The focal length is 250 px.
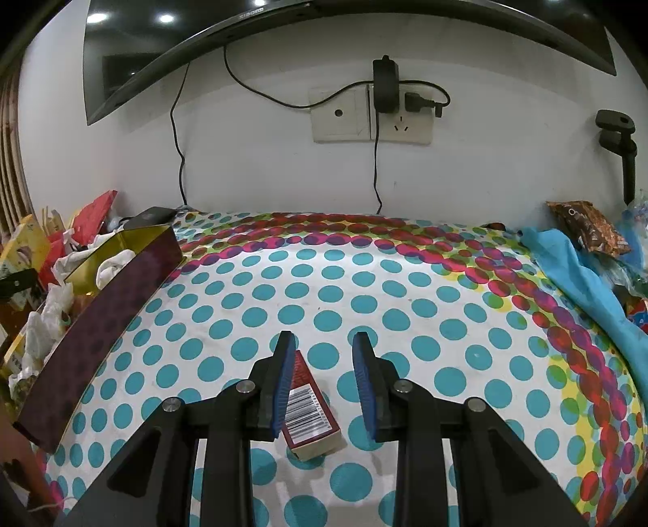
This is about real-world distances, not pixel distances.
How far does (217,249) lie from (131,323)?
0.533ft

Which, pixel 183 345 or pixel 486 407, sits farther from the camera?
pixel 183 345

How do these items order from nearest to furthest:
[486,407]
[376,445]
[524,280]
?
[486,407] → [376,445] → [524,280]

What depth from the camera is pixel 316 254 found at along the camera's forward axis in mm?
297

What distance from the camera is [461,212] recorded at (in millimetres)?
332

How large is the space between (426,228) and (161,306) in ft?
1.186

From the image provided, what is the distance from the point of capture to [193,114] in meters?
0.344

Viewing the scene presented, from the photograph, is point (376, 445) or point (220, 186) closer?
point (376, 445)

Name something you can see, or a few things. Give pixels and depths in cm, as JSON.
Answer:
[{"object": "dotted cloth", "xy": [365, 284], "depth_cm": 24.5}, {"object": "red box", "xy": [310, 418], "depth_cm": 11.1}]

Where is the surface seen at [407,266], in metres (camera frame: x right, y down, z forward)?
(0.092, -0.010, 0.261)

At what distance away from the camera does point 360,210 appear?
1.257 feet

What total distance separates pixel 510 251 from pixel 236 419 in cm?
35.6

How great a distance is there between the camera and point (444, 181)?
1.032 ft

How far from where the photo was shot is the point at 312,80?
0.904ft

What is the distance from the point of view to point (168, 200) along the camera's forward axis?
0.482 meters

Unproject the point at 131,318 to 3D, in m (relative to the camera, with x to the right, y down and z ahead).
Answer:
(-0.221, 0.049, 0.222)

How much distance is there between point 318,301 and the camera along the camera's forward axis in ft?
0.759

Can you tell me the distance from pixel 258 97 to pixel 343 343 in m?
0.370
